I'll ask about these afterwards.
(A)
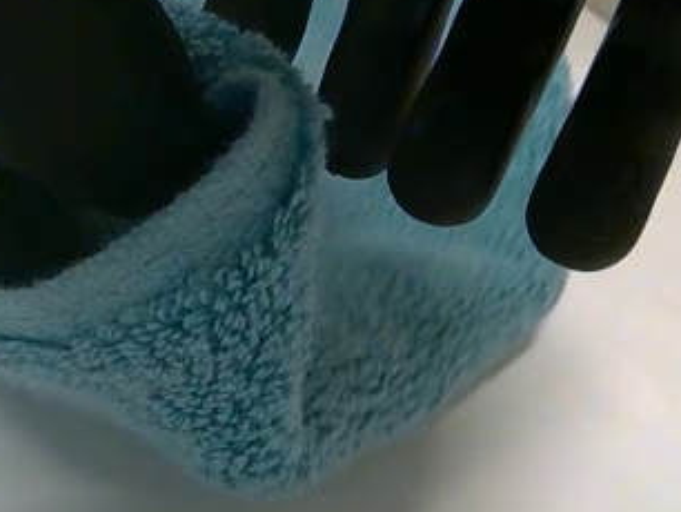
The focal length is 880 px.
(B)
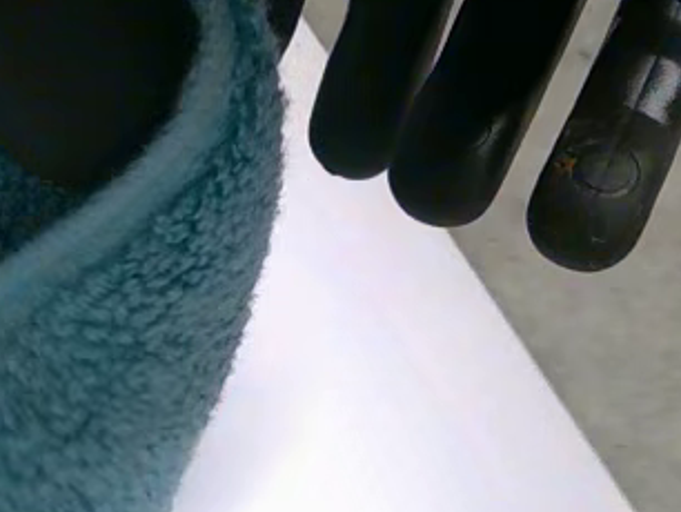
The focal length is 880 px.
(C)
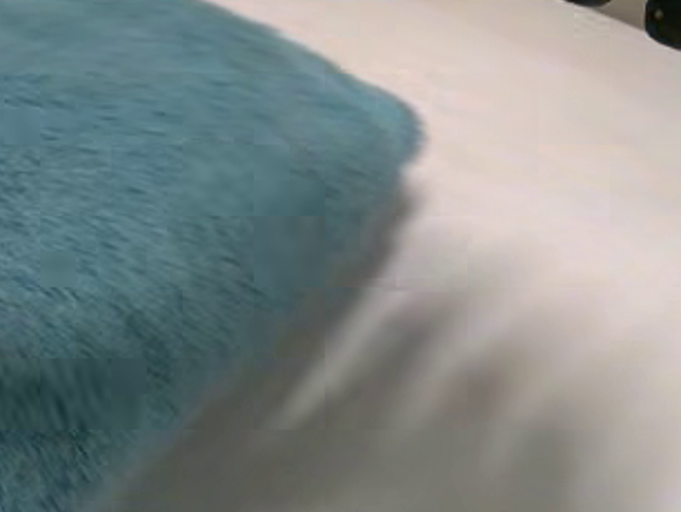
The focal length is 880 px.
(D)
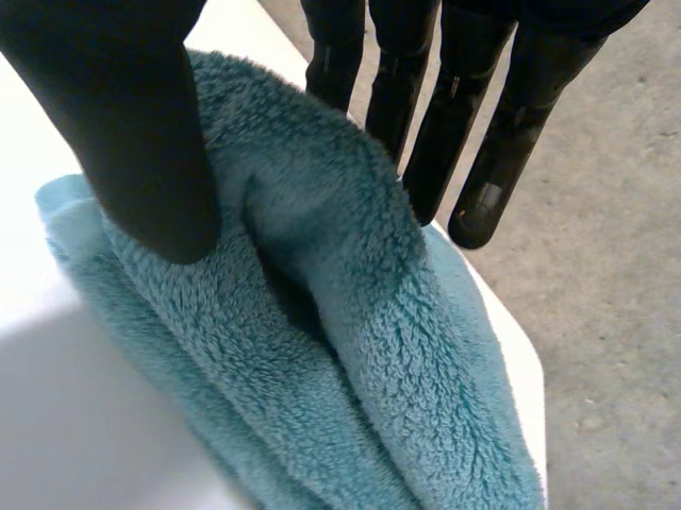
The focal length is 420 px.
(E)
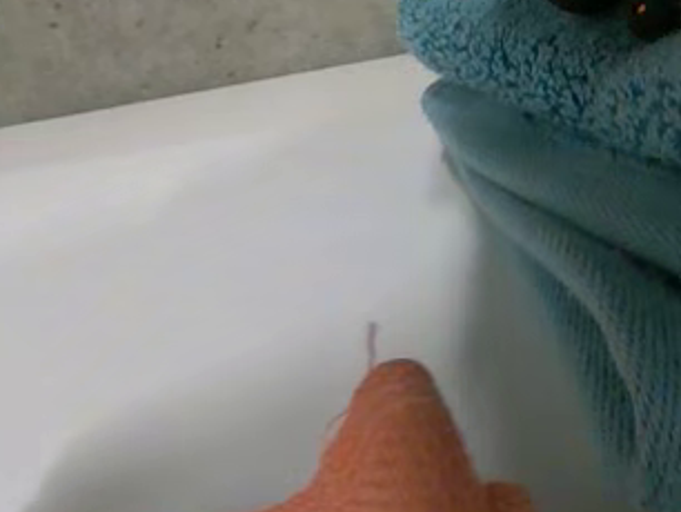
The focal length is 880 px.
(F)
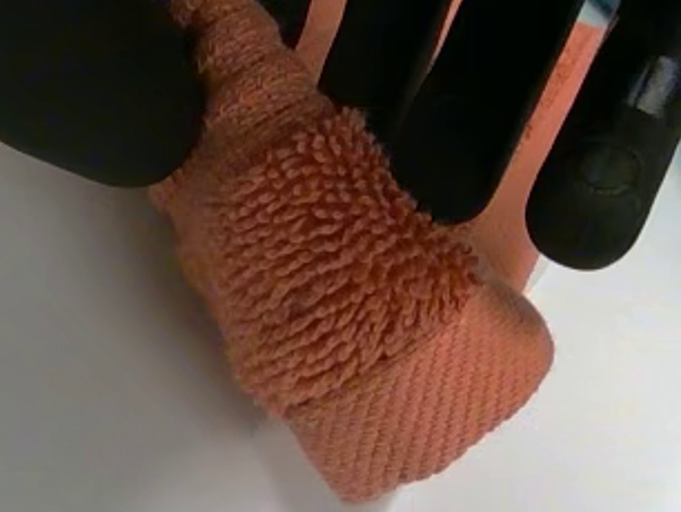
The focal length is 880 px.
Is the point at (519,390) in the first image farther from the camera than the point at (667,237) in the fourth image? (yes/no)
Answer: no
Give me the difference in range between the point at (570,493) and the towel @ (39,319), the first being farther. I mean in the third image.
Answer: 0.058 m
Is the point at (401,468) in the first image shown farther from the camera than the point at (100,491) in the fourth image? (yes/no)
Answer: yes
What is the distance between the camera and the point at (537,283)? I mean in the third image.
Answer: 0.287 m
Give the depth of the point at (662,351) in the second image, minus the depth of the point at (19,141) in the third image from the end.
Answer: 0.504 m
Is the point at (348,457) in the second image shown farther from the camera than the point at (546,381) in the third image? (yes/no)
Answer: yes
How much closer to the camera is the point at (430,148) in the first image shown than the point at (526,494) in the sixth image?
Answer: 0.048 m
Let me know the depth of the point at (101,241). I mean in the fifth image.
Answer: 0.248 m
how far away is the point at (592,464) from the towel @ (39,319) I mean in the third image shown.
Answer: 0.140 m
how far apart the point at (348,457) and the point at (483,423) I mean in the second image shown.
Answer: 0.160 m
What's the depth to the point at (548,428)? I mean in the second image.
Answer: 0.657 m
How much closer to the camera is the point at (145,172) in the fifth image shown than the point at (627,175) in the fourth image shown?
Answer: 0.108 m
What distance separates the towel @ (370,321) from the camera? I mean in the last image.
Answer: 0.120 m
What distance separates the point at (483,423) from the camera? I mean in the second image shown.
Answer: 0.578 m
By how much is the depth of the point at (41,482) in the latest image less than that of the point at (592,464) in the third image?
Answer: 0.098 m
